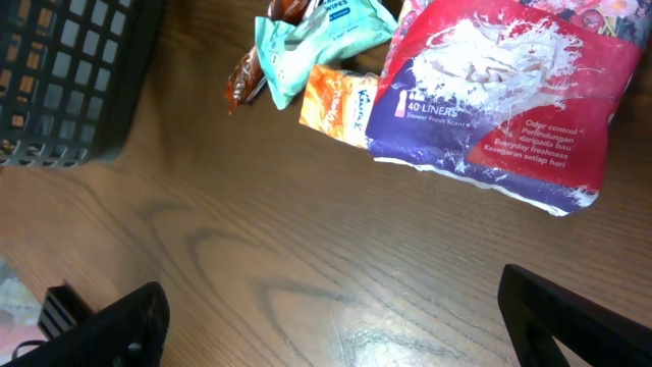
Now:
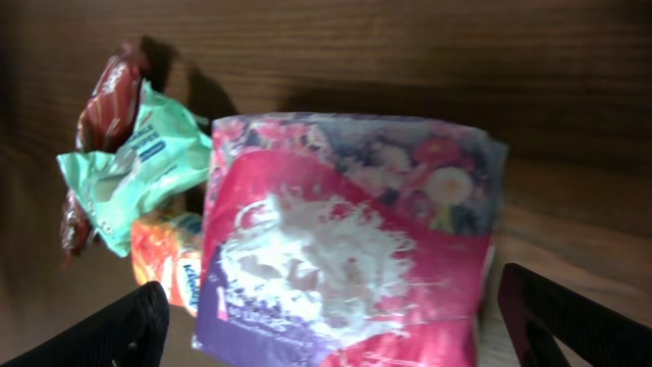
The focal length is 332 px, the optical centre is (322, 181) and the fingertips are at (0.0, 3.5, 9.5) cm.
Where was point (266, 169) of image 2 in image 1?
[459, 5]
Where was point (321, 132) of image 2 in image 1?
out of view
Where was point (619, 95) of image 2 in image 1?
out of view
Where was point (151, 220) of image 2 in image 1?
[326, 68]
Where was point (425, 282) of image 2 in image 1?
[588, 68]
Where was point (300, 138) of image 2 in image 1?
out of view
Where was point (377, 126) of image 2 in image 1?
out of view
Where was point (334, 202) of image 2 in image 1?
[515, 24]
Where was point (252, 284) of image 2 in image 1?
[434, 84]
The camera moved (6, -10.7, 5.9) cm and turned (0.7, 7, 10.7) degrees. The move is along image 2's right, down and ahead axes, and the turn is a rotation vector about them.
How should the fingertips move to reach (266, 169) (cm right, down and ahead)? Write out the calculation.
Match in image 1: (459, 5)
Lens distortion: small
With the camera's turn undone = (459, 5) rotated by (-0.7, -7, -10.7) degrees = (380, -1)
Disparity in y = -1 - 169 = -170 px
Pixels from centre = -1 - 181 = -182 px
Depth = (focal length × move down - pixels from centre × move ahead) / disparity = (332 × (-10.7) - (-182) × 5.9) / (-170) = (-3552.4 - (-1073.8)) / (-170) = -2478.6 / (-170) = 14.6 cm
Right of the camera = (x - centre x) × depth / focal length = (266 - 322) × 14.6 / 332 = -2.5 cm
Down from the camera = (y - centre y) × depth / focal length = (169 - 181) × 14.6 / 332 = -0.5 cm
Offset = (right, down, depth) - fingertips = (-2.5, -0.5, 14.6) - (0.0, 3.5, 9.5) = (-2.5, -4.0, 5.1) cm
Would closing now pinch that exact spot? no
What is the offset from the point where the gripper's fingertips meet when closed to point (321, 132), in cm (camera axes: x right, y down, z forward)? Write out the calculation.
Match in image 1: out of view, so can't triangulate
Depth by eye ≈ 13.5 cm
Right of the camera = (x - centre x) × depth / focal length = (321 - 322) × 13.5 / 332 = 0.0 cm
Down from the camera = (y - centre y) × depth / focal length = (132 - 181) × 13.5 / 332 = -2.0 cm
Offset = (right, down, depth) - fingertips = (0.0, -2.0, 13.5) - (0.0, 3.5, 9.5) = (0.0, -5.5, 4.0) cm
Would closing now pinch that exact spot? no
